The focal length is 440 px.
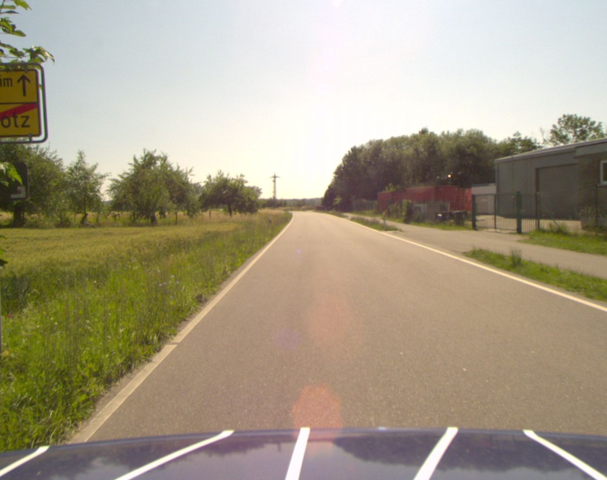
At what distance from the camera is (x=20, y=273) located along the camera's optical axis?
7725mm

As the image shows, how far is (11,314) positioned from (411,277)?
7557 millimetres

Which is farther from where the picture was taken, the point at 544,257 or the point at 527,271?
the point at 544,257

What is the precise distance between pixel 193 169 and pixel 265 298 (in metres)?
40.4

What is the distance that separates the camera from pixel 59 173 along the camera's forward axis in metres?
32.3

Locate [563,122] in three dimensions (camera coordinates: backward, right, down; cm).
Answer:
(-7128, 4325, -1951)

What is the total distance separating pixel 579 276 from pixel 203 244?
1216cm

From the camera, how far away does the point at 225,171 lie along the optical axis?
46.8 metres

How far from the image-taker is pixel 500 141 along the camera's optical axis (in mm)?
77451

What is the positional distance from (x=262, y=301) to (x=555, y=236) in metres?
14.0

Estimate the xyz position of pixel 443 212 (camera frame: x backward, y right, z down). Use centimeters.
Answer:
(-2965, 947, -187)

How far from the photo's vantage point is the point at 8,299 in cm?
702

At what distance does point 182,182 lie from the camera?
44.8 m

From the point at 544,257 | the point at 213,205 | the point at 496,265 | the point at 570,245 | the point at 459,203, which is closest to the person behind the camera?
the point at 496,265

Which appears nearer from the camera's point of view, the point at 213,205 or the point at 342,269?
the point at 342,269

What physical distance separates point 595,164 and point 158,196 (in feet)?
98.6

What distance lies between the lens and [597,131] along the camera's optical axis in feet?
203

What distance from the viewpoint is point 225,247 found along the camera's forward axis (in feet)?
52.4

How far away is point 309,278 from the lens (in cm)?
1020

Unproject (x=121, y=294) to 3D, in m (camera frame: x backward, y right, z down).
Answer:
(-6.96, -2.89, 0.85)

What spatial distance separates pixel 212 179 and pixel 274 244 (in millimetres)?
29168

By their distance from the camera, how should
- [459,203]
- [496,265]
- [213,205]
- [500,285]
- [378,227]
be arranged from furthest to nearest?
[213,205] → [459,203] → [378,227] → [496,265] → [500,285]
